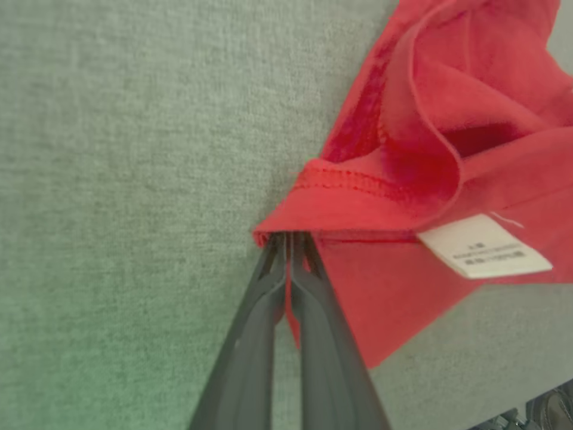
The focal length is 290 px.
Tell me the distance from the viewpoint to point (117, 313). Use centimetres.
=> Maybe 8.4 cm.
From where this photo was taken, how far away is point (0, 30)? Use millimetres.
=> Estimated at 80 mm.
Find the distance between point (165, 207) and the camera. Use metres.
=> 0.090 m or so.
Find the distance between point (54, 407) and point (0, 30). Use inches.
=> That's roughly 4.3 in.
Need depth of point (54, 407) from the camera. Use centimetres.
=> Around 7.6 cm.
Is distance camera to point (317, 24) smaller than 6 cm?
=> no
